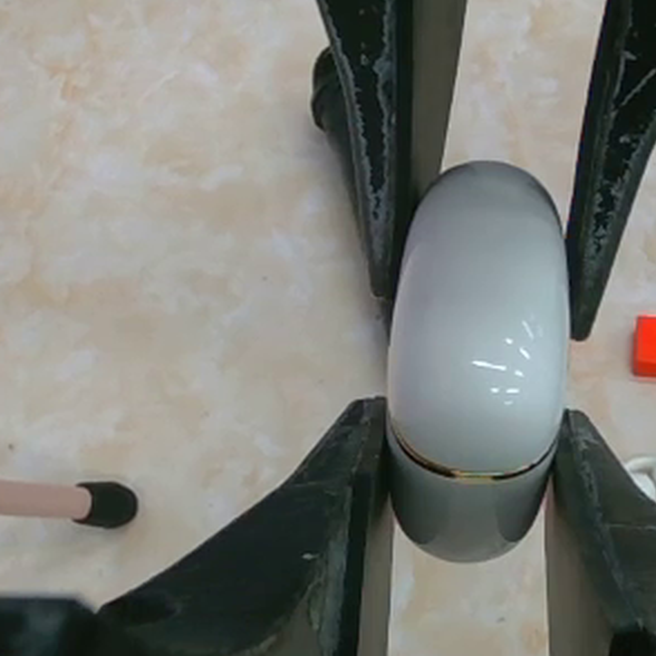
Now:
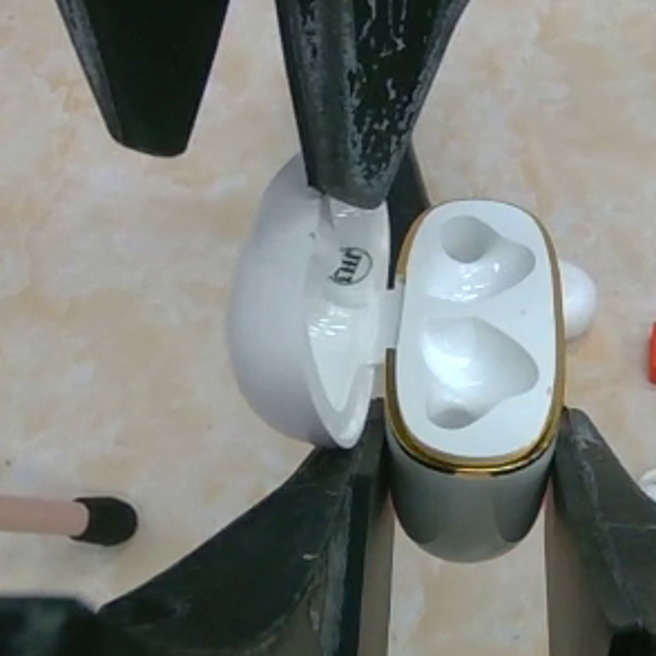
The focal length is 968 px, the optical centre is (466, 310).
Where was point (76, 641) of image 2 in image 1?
on the gripper
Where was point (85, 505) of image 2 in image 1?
[88, 489]
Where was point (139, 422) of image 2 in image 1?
[138, 409]
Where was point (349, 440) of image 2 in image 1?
moved
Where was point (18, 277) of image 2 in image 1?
[19, 265]
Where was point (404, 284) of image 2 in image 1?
moved
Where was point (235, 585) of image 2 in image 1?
on the gripper
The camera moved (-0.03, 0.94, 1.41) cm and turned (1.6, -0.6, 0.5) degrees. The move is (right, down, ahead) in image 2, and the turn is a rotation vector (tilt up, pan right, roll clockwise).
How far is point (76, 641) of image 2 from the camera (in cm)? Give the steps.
Match in image 1: it moves with the camera, so can't triangulate
Depth by eye ≈ 3.9 cm
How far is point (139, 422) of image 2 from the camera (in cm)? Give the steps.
Match in image 1: (138, 409)
Lens distortion: small
Without the rotation = (138, 409) rotated by (-1.6, 0.6, -0.5) degrees = (149, 439)
Parallax in y = 439 - 422 = 17 px
Pixels from centre = 439 - 310 = 129 px
Depth = (focal length × move down - pixels from centre × move ahead) / parallax = (968 × 0.94 - 129 × 1.41) / 17 = (909.92 - 181.89) / 17 = 728.03 / 17 = 42.8 cm
